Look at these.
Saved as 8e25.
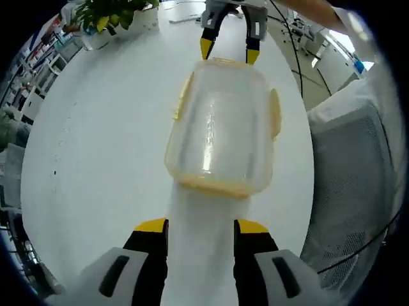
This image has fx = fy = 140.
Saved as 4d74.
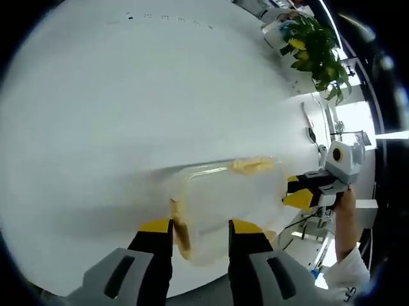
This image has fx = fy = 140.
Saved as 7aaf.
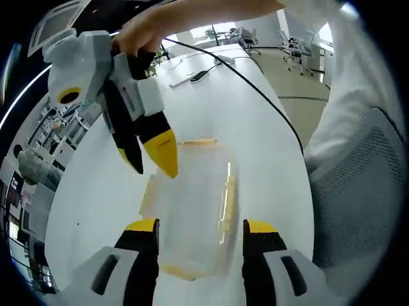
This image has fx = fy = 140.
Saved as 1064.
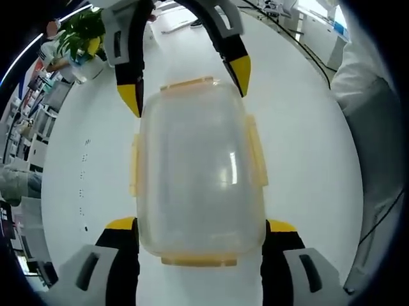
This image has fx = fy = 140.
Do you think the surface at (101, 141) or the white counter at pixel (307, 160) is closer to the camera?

The white counter at pixel (307, 160).

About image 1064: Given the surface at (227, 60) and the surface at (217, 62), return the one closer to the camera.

The surface at (227, 60).

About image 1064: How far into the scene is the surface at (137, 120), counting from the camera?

~22.6 centimeters.

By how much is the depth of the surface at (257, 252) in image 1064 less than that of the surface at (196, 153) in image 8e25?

6.9 centimeters.

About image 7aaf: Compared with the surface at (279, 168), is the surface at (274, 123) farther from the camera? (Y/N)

Y.

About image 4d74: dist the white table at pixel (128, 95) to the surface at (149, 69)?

~5.7 centimeters.

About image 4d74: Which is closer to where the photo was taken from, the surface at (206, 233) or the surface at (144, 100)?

The surface at (144, 100).

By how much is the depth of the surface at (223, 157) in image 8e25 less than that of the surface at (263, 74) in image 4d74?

10.8 centimeters.

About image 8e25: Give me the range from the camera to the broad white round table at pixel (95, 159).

~20.0 centimeters.

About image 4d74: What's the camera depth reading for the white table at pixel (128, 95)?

~15.0 centimeters.

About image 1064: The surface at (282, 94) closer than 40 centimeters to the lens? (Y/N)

Y.

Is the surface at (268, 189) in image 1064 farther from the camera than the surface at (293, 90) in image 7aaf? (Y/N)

N.

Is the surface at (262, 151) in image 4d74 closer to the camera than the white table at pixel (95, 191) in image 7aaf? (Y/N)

Y.

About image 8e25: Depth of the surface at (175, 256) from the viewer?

~16.1 centimeters.

